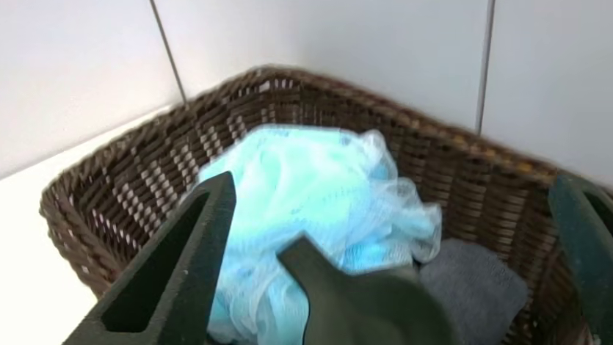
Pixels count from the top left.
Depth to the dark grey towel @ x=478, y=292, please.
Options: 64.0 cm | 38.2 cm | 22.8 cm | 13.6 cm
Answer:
22.8 cm
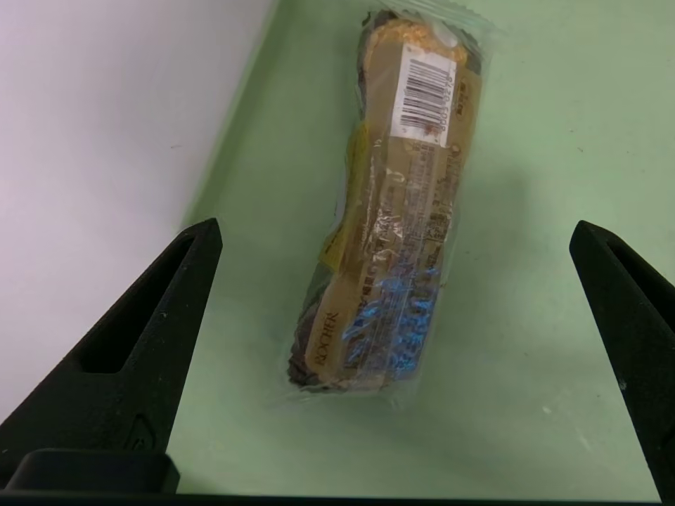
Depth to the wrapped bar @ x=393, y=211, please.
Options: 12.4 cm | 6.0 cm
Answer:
12.4 cm
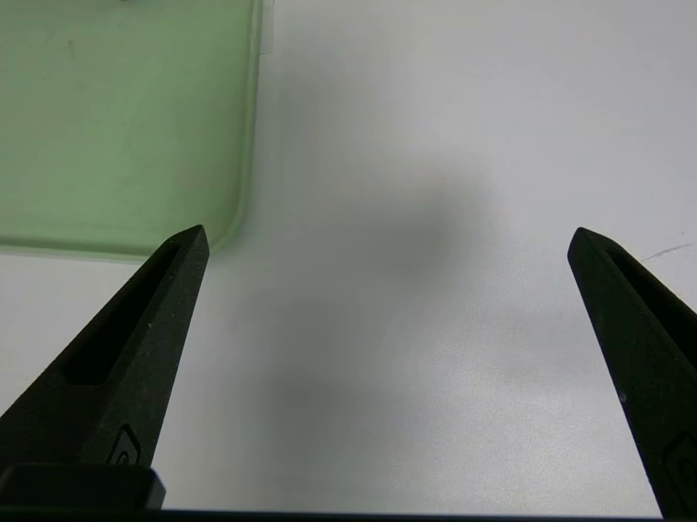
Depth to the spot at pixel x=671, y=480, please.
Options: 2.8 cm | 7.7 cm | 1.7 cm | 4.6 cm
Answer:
7.7 cm
